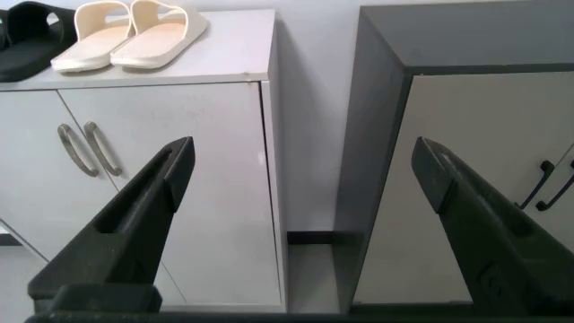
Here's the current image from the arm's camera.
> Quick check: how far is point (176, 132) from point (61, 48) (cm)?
20.0 cm
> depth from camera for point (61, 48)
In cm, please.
40.3 cm
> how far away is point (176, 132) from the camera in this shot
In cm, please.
39.6 cm
